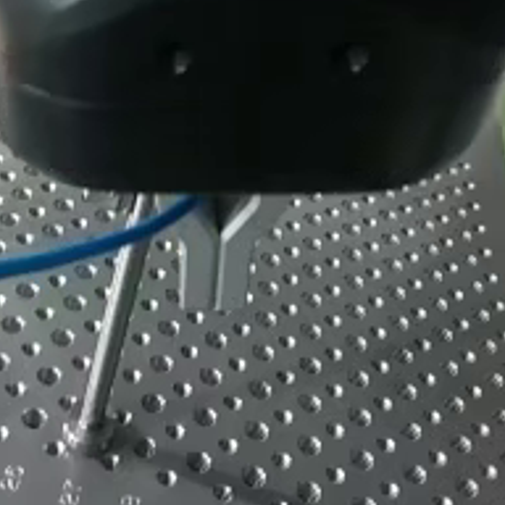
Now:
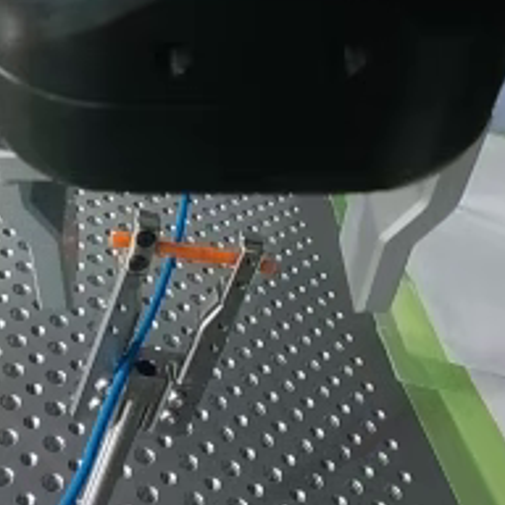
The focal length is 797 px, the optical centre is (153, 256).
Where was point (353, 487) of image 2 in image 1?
[448, 369]
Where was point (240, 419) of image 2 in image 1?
[333, 289]
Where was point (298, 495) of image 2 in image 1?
[381, 366]
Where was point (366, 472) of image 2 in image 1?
[468, 356]
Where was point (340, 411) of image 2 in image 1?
[452, 296]
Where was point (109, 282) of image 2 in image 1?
hidden
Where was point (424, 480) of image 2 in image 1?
out of view
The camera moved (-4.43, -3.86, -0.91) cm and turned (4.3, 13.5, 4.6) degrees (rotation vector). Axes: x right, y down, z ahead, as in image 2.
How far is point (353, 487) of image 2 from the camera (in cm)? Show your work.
Same point in image 1: (448, 369)
Lens distortion: small
Corrected for the turn = (448, 369) rotated by (-4.3, -13.5, -4.6) degrees = (260, 407)
Disparity in x = 260 − 353 = -93 px
Pixels from centre = 260 − 153 = 107 px
Depth = (focal length × move right − pixels from centre × move ahead) ÷ disparity = (797 × (-4.43) − 107 × (-0.91)) ÷ (-93) = (-3530.71 − (-97.37)) ÷ (-93) = -3433.34 ÷ (-93) = 36.9 cm
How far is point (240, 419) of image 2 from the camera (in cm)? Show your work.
Same point in image 1: (333, 289)
Lens distortion: small
Corrected for the turn = (333, 289) rotated by (-4.3, -13.5, -4.6) degrees = (147, 341)
Disparity in x = 147 − 240 = -93 px
Pixels from centre = 147 − 153 = -6 px
Depth = (focal length × move right − pixels from centre × move ahead) ÷ disparity = (797 × (-4.43) − (-6) × (-0.91)) ÷ (-93) = (-3530.71 − 5.46) ÷ (-93) = -3536.17 ÷ (-93) = 38.0 cm
